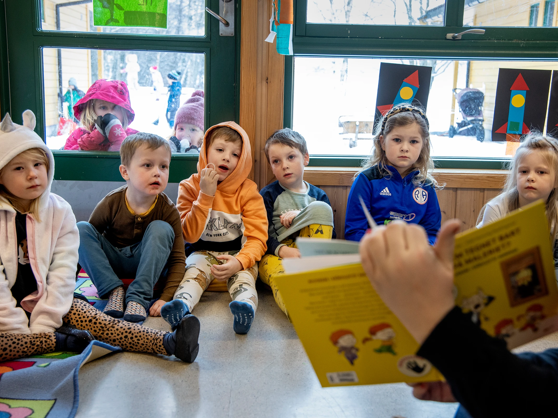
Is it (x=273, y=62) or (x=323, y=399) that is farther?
(x=273, y=62)

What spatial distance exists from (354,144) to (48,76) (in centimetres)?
150

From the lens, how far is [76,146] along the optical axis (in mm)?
2191

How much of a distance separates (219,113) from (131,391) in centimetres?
137

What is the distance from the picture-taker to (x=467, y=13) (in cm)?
214

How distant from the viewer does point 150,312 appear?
163 centimetres

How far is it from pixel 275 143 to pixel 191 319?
93 centimetres

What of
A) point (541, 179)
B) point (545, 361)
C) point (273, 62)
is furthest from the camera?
point (273, 62)

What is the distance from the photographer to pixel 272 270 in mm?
1826

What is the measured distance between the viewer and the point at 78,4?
2.07 metres

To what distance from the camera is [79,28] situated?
209 centimetres

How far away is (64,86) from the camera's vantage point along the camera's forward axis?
2154 mm

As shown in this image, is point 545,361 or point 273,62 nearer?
point 545,361

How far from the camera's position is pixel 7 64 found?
210 cm

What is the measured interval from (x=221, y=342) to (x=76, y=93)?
143cm

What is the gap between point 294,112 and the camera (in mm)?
2243

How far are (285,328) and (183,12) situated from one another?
4.87 ft

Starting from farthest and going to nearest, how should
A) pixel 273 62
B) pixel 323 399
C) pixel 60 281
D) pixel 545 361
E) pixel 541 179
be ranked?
1. pixel 273 62
2. pixel 541 179
3. pixel 60 281
4. pixel 323 399
5. pixel 545 361

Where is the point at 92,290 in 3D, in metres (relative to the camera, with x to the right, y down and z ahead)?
(-0.76, 0.33, 1.86)

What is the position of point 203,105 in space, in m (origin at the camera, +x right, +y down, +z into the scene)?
(-0.36, -0.49, 2.17)

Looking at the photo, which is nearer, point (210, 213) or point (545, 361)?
point (545, 361)

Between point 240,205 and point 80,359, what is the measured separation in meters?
0.91

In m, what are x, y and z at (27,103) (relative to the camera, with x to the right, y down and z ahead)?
(-1.18, -0.49, 2.13)
